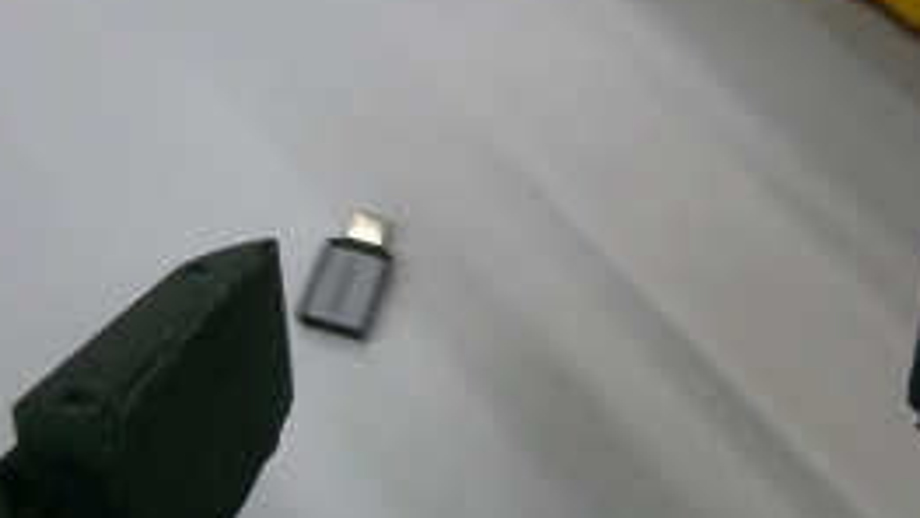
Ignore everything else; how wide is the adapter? 1.5 cm
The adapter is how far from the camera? 15.4 cm
